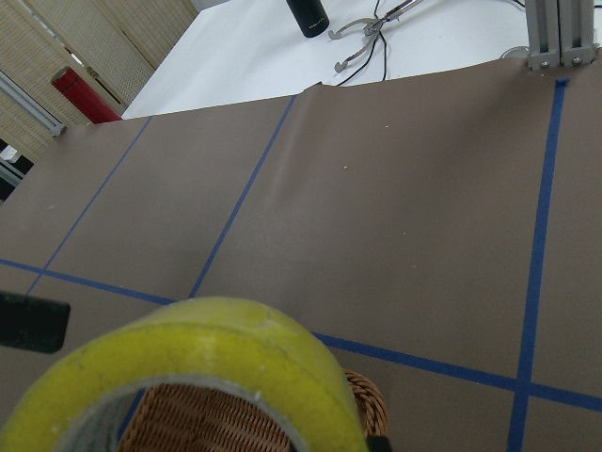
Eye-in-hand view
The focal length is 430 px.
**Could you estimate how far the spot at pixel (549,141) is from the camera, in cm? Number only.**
45.7

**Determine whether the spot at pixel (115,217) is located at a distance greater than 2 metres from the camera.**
No

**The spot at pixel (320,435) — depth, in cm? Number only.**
10.7

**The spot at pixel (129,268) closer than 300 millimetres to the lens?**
No

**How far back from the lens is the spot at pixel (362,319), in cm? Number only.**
44.2

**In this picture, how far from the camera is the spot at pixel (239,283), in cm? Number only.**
55.2

